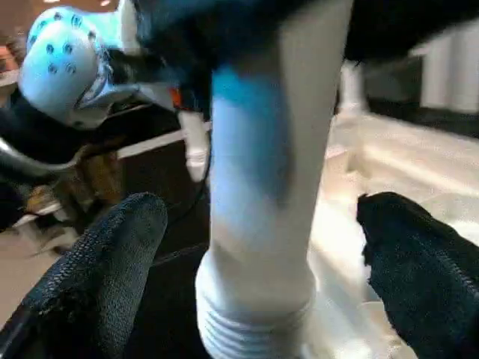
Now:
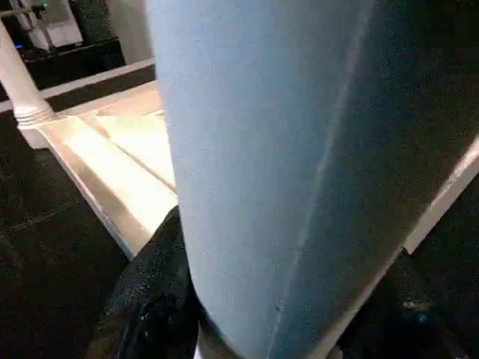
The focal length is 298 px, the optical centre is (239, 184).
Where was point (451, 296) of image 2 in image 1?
out of view
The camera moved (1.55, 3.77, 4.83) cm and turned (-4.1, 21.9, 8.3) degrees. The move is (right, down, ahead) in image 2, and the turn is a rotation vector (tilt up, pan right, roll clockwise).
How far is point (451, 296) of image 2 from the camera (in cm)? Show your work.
Match in image 1: out of view, so can't triangulate
Depth ≈ 17.1 cm
